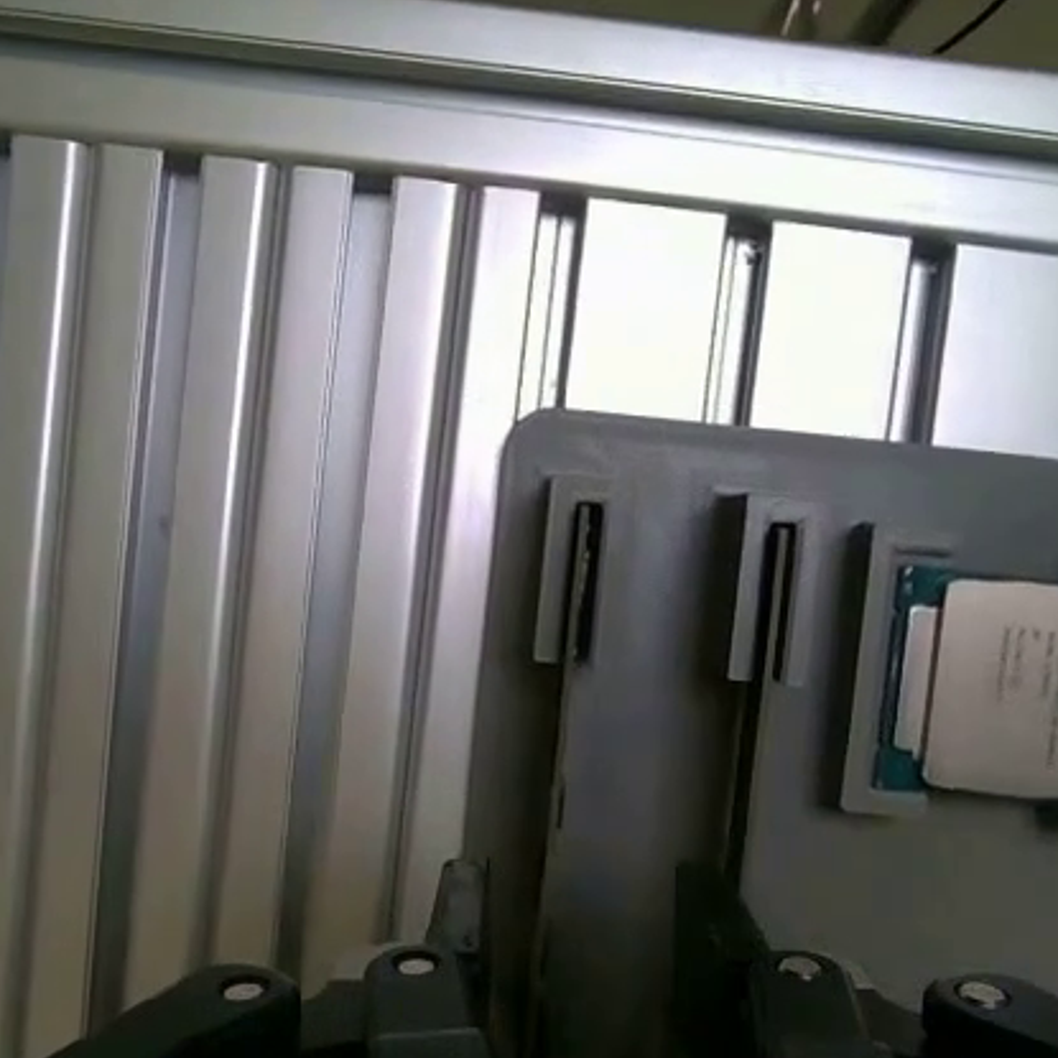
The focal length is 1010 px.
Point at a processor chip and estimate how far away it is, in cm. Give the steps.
Position in the image: (1023, 717)
Opposite edges: (1017, 797), (1044, 585)
Apparent size = √((1044 − 1017)² + (797 − 585)²) = 214 px
True size ≈ 4.2 cm
Distance = focal length × true size / apparent size = 1010 × 4.2 / 214 = 19.8 cm
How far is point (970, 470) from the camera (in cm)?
20.9
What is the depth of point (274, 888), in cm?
21.9
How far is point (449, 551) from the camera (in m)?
0.215
